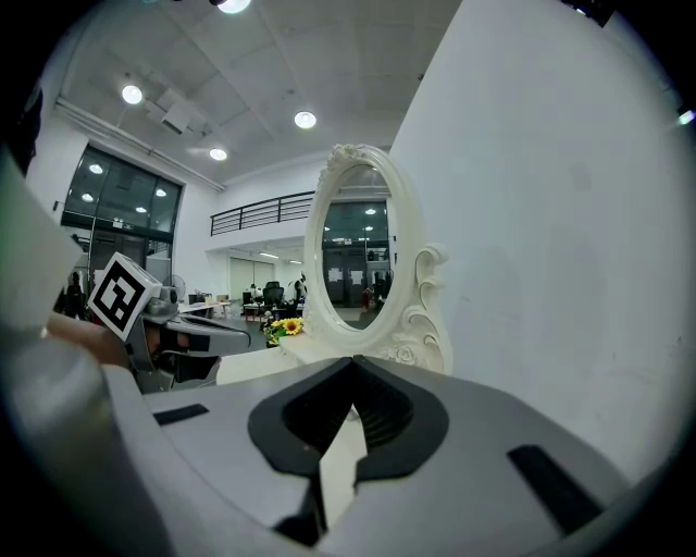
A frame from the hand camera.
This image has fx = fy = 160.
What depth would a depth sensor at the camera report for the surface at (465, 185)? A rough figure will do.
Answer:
23 inches
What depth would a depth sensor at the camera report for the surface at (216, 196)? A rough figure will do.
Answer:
171 inches
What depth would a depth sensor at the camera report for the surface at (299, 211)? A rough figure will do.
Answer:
158 inches
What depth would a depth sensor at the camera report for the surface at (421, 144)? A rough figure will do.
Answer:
39 inches
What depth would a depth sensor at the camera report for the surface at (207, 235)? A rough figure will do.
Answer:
164 inches
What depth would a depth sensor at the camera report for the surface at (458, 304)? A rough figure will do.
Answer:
28 inches
